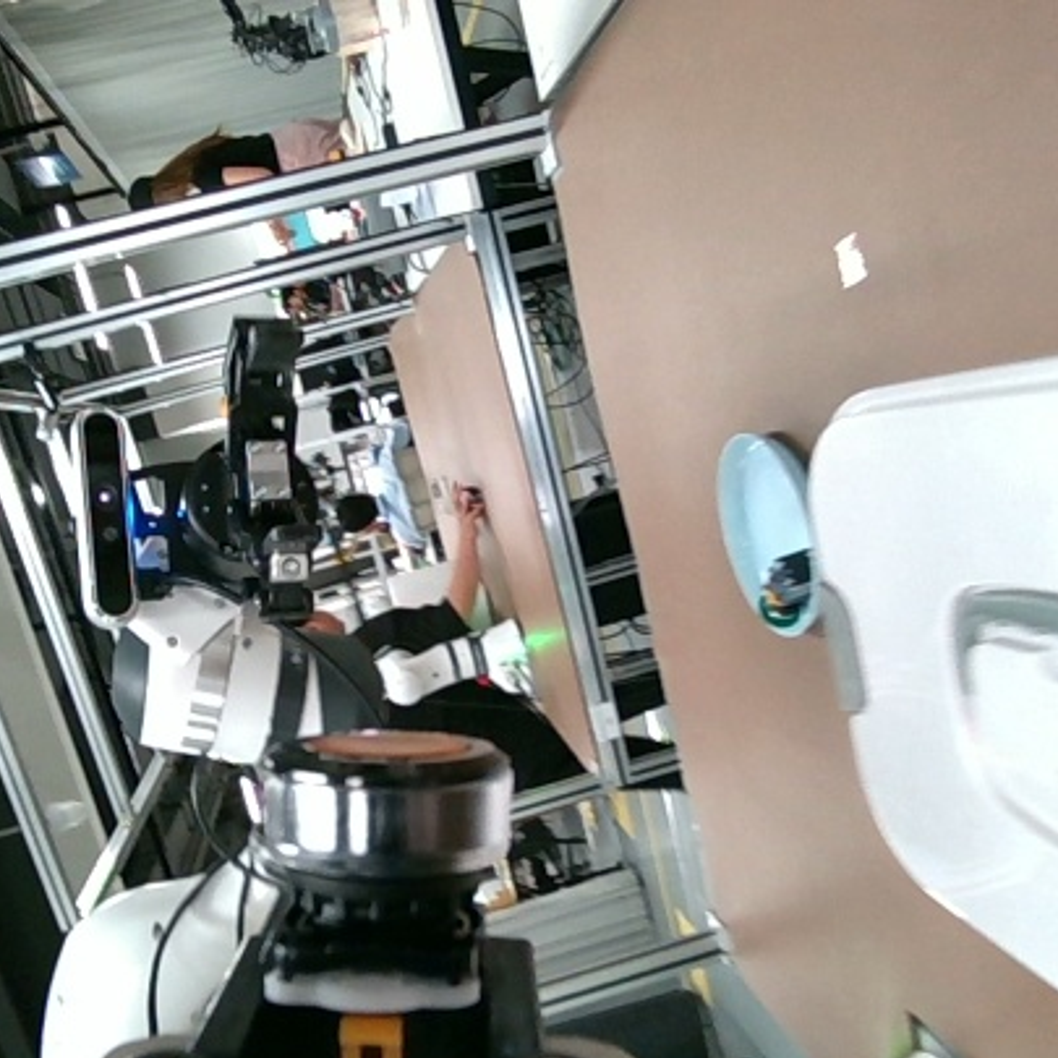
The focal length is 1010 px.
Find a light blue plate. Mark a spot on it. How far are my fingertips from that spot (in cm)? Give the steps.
Where the fingertips would meet: at (392, 999), depth ≈ 16.4 cm
Light blue plate: at (761, 521), depth ≈ 91.9 cm
Forward = object depth - fingertip depth = 91.9 - 16.4 = 75.5 cm
Right of the fingertips ≈ 28.6 cm
Down from the fingertips ≈ -16.0 cm
Distance = √(forward² + right² + down²) = √(75.5² + 28.6² + (-16.0)²) = 82.3 cm
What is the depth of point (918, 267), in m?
0.609
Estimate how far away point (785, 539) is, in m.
0.874
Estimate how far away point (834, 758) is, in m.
0.927
